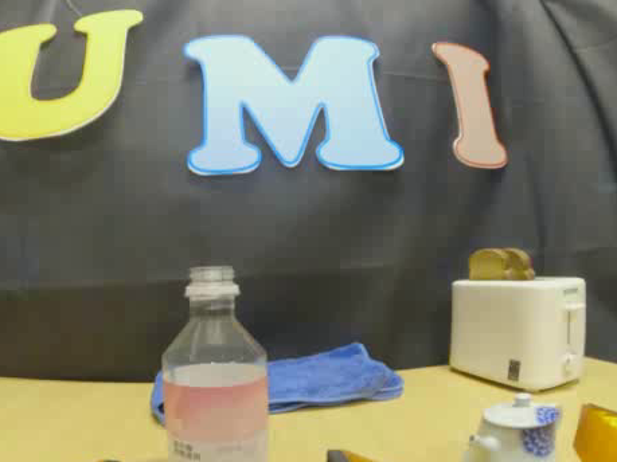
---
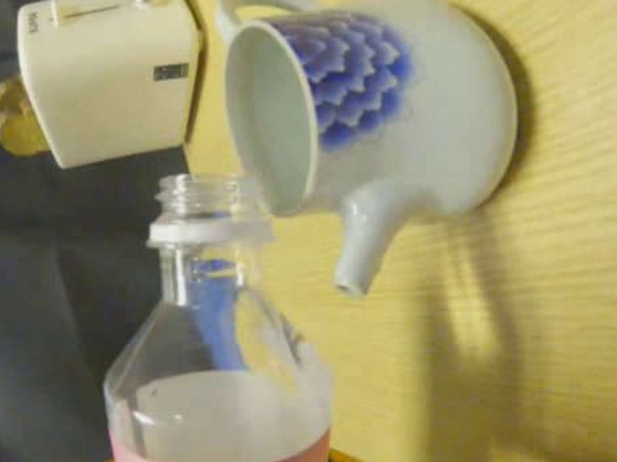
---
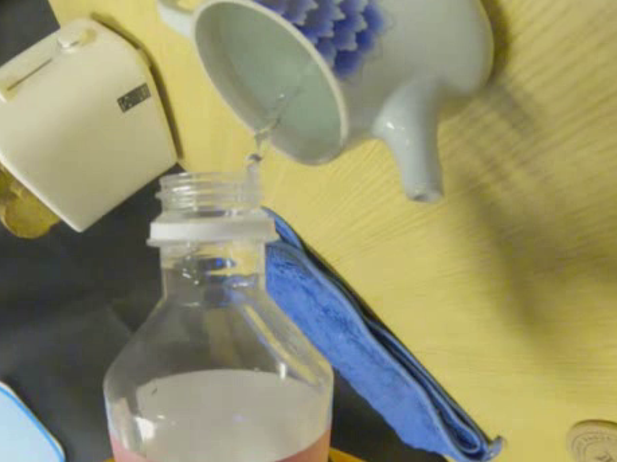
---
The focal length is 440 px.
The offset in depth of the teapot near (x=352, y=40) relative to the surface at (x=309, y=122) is -1.7 inches.
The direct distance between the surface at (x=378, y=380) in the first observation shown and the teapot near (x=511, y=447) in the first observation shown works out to 12.9 inches.
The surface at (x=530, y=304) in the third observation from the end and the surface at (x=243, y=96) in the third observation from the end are 23.7 inches apart.
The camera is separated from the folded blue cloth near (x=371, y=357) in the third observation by 17.0 inches.
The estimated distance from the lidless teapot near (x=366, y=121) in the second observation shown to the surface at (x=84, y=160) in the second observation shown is 18.1 inches.
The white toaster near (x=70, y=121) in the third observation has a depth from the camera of 12.6 inches.
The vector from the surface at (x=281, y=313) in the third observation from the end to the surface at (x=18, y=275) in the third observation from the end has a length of 18.4 inches.
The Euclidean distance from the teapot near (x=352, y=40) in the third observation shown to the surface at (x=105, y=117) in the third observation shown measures 12.7 inches.
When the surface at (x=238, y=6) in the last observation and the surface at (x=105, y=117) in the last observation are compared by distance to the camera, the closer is the surface at (x=238, y=6) in the last observation.
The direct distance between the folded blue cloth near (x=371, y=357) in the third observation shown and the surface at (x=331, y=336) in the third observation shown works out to 2.3 inches.
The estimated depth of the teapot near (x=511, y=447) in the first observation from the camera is 10.5 inches.
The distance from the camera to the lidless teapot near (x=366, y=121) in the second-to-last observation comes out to 3.9 inches.
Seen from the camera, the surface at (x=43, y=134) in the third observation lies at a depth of 12.1 inches.
